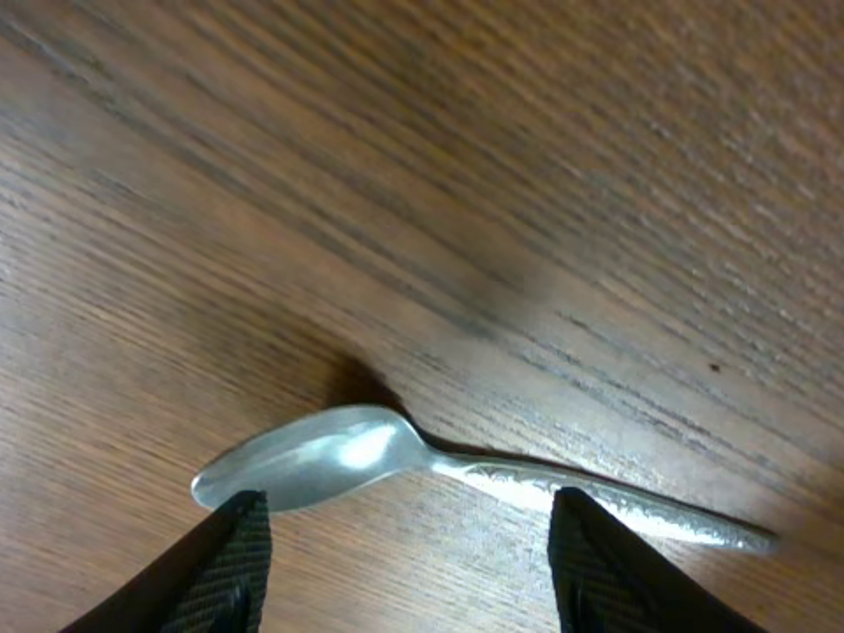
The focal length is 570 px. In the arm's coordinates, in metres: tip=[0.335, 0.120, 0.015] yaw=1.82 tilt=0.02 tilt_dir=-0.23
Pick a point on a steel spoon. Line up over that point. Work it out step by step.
Steel spoon: pixel (338, 449)
Spot straight below the gripper: (411, 428)
Offset right in the image ≈ -0.015 m
Offset up in the image ≈ -0.005 m
Image right, in the arm's axes = (cos(yaw), sin(yaw)) = (cos(1.82), sin(1.82)) = (-0.247, 0.969)
Image up, in the arm's axes = (-sin(yaw), cos(yaw)) = (-0.969, -0.247)
Move = offset right * image right + offset up * image up = -0.015 * (-0.247, 0.969) + (-0.005) * (-0.969, -0.247) = (0.009, -0.013) m
Target = tip + move = (0.335, 0.120) + (0.009, -0.013) = (0.344, 0.107) m
Distance to move = sqrt(0.009^2 + (-0.013)^2) = 0.016 m
Lined up already (within 0.02 m)? 0.016 < 0.02, so yes
